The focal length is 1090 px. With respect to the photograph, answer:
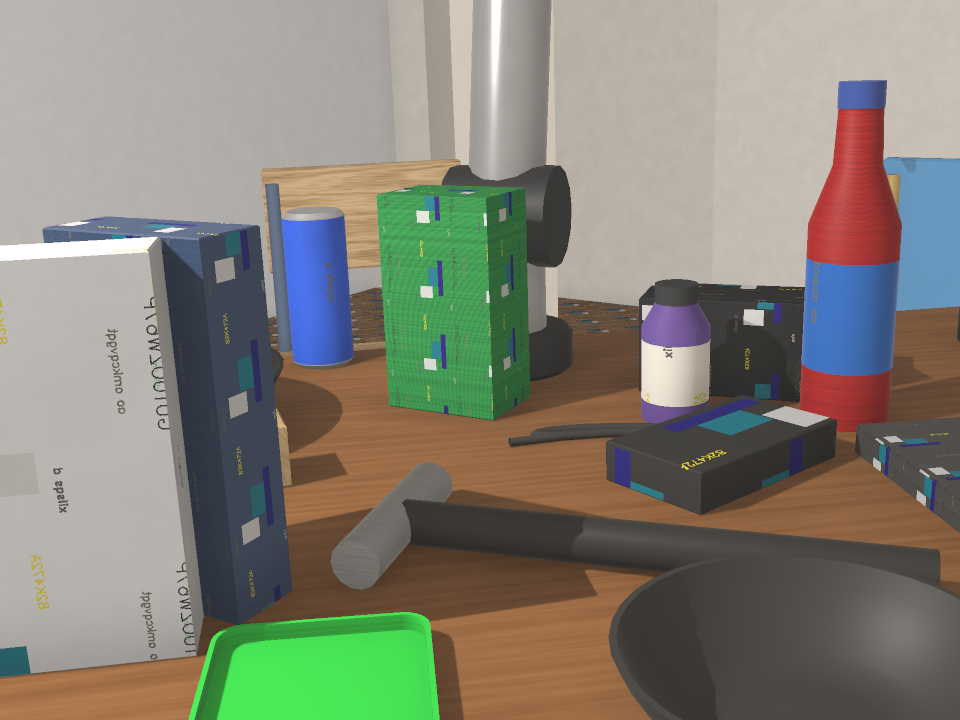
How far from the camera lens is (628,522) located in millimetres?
553

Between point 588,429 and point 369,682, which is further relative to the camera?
point 588,429

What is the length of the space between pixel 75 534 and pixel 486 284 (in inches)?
14.54

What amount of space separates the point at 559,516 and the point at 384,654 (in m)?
0.126

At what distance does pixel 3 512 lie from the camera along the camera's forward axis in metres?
0.460

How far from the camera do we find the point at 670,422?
0.696m

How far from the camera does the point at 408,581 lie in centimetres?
55.4

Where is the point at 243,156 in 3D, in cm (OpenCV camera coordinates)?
(-97.0, -83.5, 447.2)

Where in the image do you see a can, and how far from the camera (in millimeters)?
[318,287], 916 millimeters

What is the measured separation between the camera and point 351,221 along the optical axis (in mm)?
2318

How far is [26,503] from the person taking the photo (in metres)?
0.460

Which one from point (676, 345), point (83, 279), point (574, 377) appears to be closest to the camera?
point (83, 279)

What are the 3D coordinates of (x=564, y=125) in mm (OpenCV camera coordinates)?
(362, -1005, 4673)

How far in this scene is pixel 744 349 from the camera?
81.1cm

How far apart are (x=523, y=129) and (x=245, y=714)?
0.544m

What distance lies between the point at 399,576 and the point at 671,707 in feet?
0.602

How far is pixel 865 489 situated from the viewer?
2.122 feet

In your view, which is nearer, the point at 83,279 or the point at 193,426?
the point at 83,279
